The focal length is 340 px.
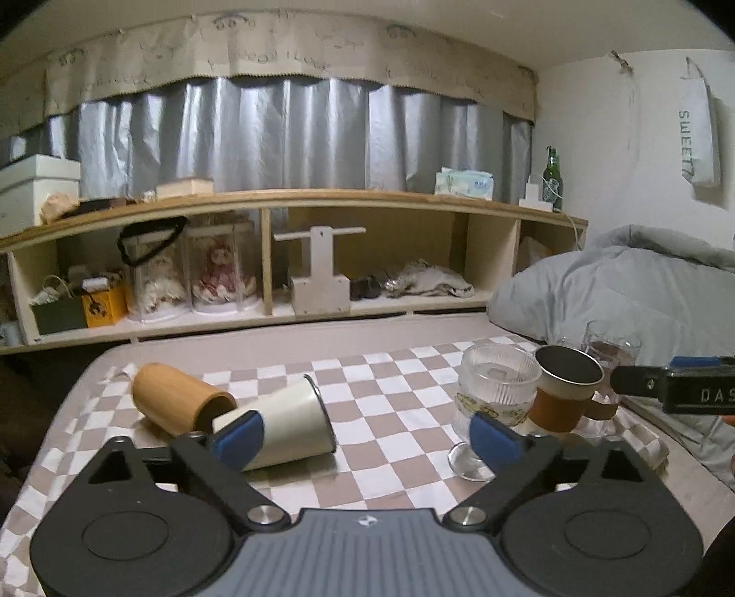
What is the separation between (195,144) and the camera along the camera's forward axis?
79.5 cm

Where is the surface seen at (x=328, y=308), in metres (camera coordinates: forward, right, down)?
(0.790, -0.088, -0.056)

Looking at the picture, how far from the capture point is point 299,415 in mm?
295

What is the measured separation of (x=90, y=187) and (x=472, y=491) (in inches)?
46.13

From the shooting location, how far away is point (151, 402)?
31.0 centimetres

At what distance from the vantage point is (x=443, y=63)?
89.8cm

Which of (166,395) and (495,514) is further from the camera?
(166,395)

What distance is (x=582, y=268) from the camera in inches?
27.09

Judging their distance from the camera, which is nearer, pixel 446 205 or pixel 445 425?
pixel 445 425

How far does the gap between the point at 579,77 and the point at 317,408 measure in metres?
1.39

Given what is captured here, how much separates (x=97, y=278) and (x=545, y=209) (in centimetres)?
128.3

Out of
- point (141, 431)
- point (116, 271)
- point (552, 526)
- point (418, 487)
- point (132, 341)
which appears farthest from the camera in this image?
point (116, 271)

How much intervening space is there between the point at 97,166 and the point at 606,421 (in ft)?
4.32

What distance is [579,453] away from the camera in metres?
0.08

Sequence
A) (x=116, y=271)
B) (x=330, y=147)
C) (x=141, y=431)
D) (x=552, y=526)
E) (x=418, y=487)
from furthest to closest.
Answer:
(x=330, y=147) > (x=116, y=271) > (x=141, y=431) > (x=418, y=487) > (x=552, y=526)

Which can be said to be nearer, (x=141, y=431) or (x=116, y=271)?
(x=141, y=431)

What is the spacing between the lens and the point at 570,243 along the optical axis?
39.55 inches

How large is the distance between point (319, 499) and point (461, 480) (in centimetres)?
13.6

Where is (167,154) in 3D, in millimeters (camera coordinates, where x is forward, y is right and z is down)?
(801, -598, -537)

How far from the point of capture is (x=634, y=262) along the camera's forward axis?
61.8 centimetres

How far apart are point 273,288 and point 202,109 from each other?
23.47 inches

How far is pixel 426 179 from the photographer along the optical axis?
1.08 m

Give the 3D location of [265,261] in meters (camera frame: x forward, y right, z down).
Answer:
(0.717, -0.221, -0.155)
